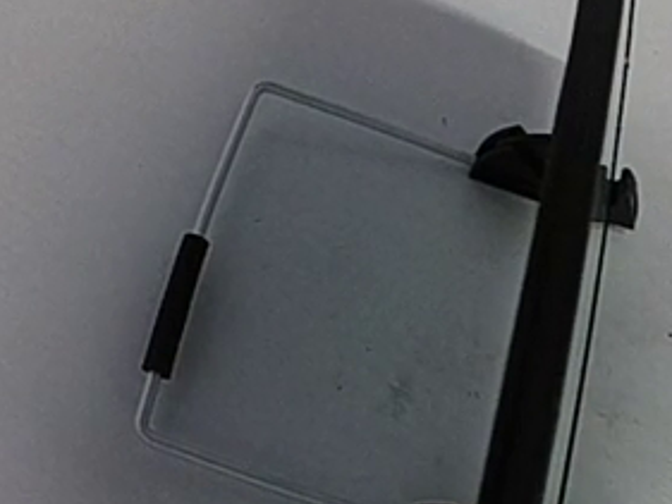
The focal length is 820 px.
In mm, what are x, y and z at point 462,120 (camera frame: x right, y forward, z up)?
(55, 357, 59)

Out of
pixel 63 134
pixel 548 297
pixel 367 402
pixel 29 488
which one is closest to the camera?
pixel 548 297

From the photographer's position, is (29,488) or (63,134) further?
(63,134)

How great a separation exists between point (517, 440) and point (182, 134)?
28.2cm

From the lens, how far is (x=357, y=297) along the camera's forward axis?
0.31m

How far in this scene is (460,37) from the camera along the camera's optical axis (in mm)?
380

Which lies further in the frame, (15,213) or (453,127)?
(453,127)

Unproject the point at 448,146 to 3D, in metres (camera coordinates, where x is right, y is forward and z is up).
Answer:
(0.048, 0.349, 0.046)

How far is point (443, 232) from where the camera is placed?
0.33m

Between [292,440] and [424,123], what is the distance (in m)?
0.15

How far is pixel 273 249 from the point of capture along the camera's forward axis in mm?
316

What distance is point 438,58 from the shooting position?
0.37 metres

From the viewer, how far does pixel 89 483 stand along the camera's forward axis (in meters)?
0.27

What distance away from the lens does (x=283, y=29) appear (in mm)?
367

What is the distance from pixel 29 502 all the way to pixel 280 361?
104mm

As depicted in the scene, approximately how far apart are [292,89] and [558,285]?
286mm

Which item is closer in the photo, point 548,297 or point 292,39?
point 548,297

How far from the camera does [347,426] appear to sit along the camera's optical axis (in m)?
0.29

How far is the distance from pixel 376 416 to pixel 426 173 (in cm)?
10.8

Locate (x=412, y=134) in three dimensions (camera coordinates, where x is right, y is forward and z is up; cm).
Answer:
(3.2, 35.0, 5.1)

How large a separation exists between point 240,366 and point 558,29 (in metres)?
0.23

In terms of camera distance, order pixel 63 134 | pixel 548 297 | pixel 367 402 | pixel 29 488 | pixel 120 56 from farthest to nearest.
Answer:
1. pixel 120 56
2. pixel 63 134
3. pixel 367 402
4. pixel 29 488
5. pixel 548 297

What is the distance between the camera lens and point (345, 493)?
0.28 m
